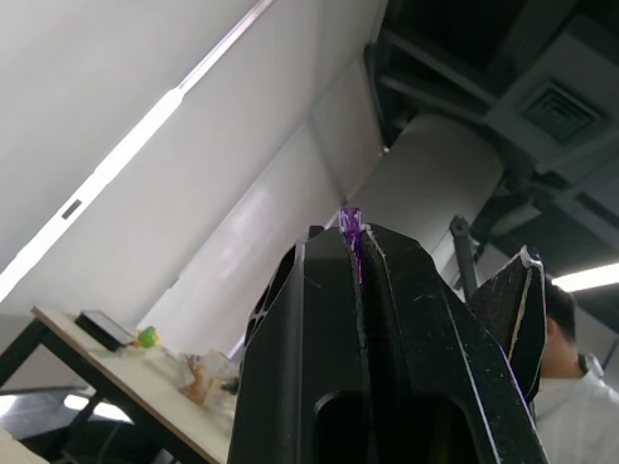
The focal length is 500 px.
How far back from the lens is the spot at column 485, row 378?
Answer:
6.3cm
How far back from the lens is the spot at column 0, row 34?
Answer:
88.9cm
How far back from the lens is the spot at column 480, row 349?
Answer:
6.6cm
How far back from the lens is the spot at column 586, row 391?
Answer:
104.5cm
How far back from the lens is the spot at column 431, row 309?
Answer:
6.9cm
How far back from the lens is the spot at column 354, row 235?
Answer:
9.5cm
